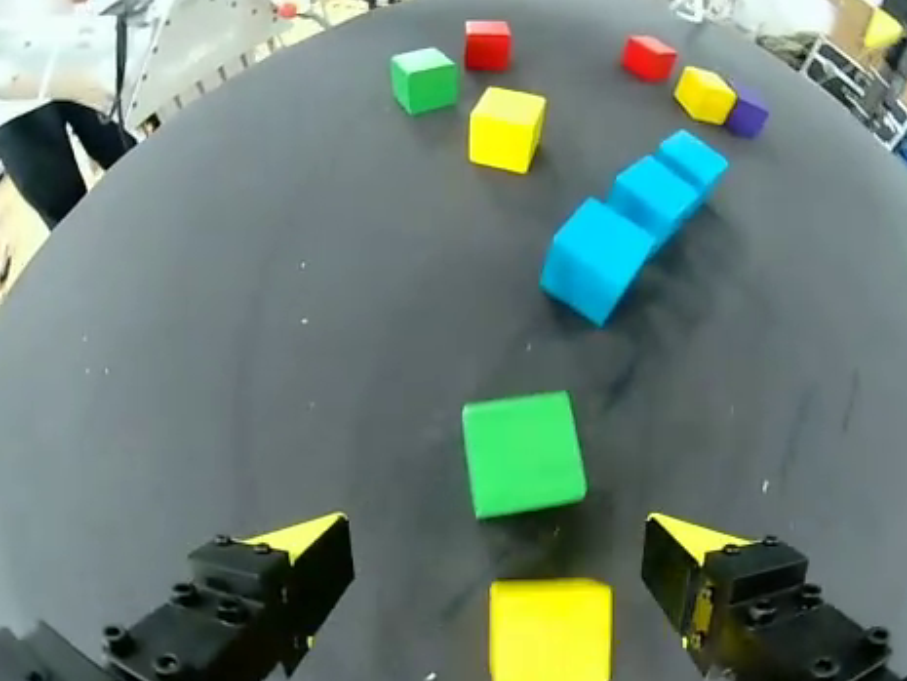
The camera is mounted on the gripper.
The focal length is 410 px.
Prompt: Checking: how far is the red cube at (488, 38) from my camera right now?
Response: around 0.203 metres

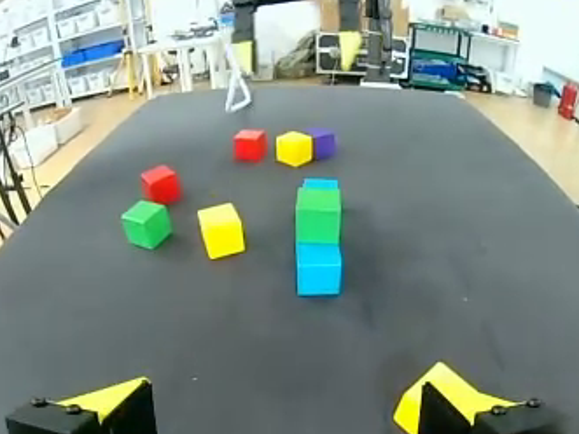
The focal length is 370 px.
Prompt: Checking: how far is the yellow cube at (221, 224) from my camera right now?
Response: around 0.282 metres

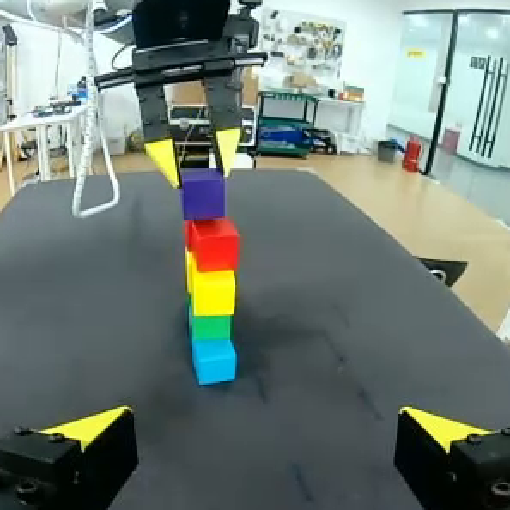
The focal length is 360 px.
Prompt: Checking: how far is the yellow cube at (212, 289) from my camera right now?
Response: around 0.258 metres

